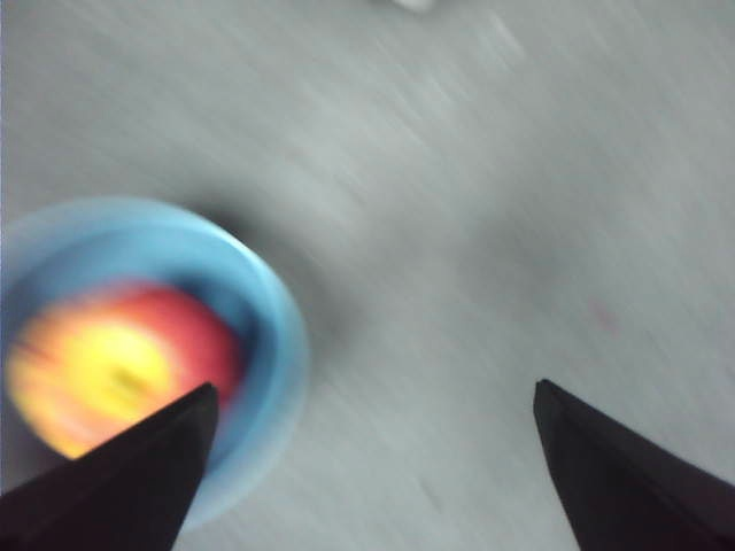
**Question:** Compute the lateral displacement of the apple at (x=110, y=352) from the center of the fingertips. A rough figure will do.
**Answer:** left by 9 cm

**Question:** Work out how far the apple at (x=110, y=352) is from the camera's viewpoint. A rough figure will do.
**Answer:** ~18 cm

